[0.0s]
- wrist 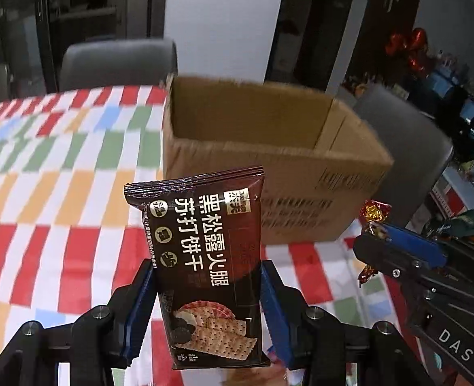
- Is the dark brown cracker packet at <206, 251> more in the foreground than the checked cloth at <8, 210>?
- Yes.
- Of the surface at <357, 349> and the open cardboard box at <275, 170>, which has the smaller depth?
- The surface at <357, 349>.
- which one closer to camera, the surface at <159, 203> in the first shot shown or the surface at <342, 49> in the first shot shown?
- The surface at <159, 203> in the first shot shown.
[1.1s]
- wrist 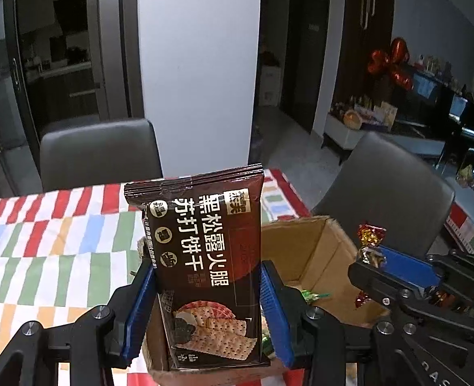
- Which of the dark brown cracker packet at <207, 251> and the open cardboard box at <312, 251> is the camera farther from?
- The open cardboard box.
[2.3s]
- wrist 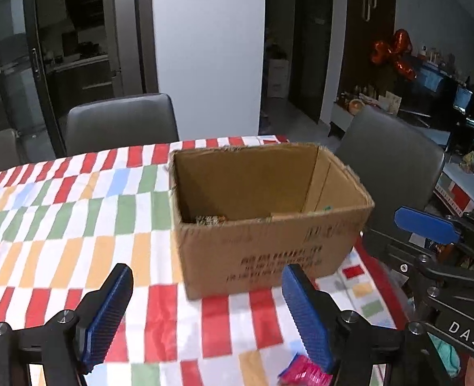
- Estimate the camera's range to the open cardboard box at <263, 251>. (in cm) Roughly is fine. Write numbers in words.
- Twenty-six centimetres.
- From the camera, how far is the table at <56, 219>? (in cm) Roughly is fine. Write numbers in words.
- Forty-one centimetres.
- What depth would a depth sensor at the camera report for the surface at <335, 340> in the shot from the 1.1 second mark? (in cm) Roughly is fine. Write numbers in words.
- Seven centimetres.
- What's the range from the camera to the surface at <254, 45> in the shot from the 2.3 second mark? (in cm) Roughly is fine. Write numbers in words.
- One hundred twenty-one centimetres.
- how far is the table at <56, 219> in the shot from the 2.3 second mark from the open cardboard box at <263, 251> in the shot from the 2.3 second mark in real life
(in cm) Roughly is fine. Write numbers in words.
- Forty-two centimetres.
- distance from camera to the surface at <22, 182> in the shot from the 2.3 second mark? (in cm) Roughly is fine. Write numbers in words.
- Forty-nine centimetres.
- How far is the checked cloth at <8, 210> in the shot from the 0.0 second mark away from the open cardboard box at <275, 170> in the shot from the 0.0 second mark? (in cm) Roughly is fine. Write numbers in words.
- Thirty-seven centimetres.
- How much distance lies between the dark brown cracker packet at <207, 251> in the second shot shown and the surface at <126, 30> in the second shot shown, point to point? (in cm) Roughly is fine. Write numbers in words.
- One hundred twenty-three centimetres.
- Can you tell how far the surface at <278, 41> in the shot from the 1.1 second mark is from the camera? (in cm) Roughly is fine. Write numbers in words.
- Three hundred two centimetres.
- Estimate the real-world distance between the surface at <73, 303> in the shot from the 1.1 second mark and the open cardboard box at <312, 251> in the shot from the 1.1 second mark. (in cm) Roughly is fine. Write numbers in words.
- Thirty-eight centimetres.
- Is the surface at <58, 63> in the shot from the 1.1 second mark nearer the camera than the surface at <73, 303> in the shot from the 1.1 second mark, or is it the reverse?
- The surface at <73, 303> in the shot from the 1.1 second mark.
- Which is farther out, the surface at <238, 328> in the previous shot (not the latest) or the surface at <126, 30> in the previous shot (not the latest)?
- The surface at <126, 30> in the previous shot (not the latest).
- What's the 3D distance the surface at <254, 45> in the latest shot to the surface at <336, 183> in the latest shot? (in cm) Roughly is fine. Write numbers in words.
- One hundred eighteen centimetres.
